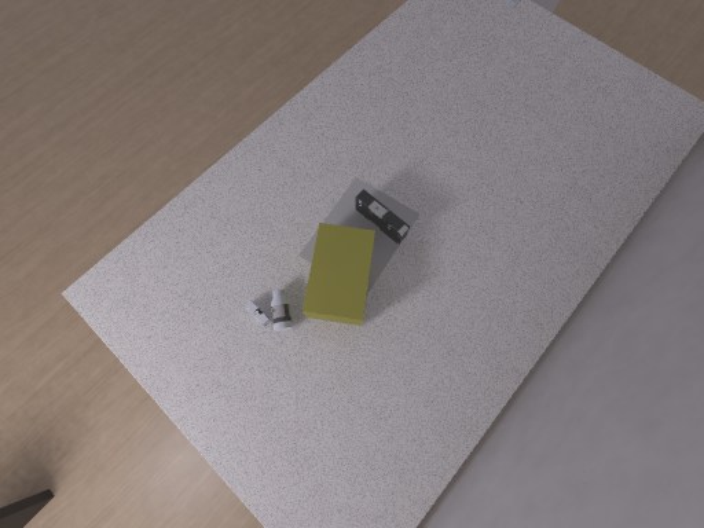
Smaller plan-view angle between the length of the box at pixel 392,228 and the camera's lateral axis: 42 degrees
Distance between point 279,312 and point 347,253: 8.5 in
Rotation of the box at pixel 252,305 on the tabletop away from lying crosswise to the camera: 45 degrees
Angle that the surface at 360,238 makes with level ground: 0 degrees
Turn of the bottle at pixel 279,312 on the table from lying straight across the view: 80 degrees
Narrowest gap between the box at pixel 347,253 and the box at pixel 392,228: 1.7 in
